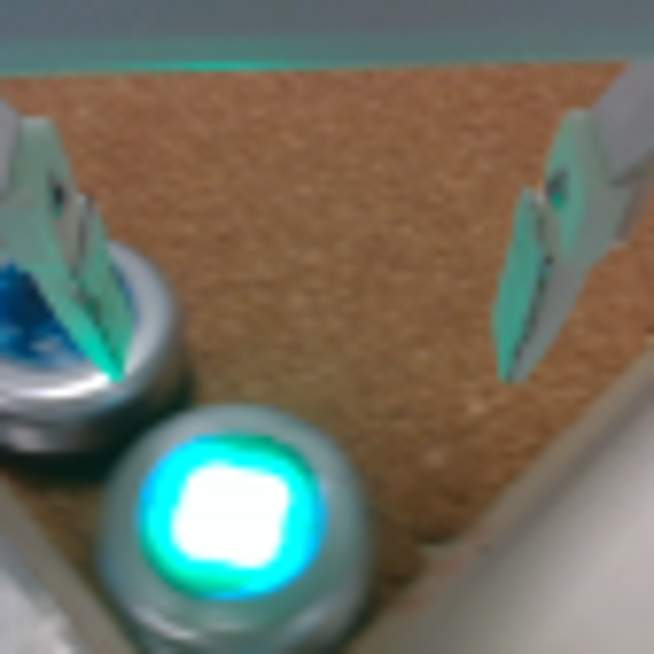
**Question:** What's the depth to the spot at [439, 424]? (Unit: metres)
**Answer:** About 0.260 metres.

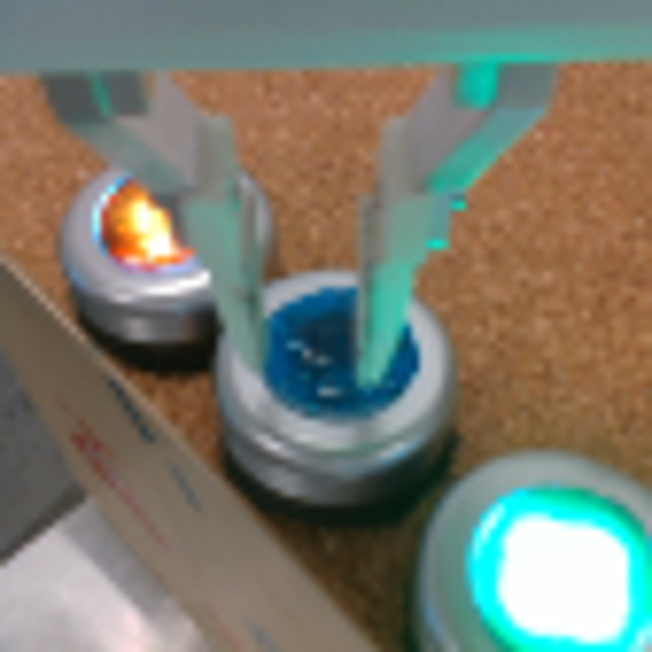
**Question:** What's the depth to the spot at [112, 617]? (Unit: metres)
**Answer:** About 0.674 metres.

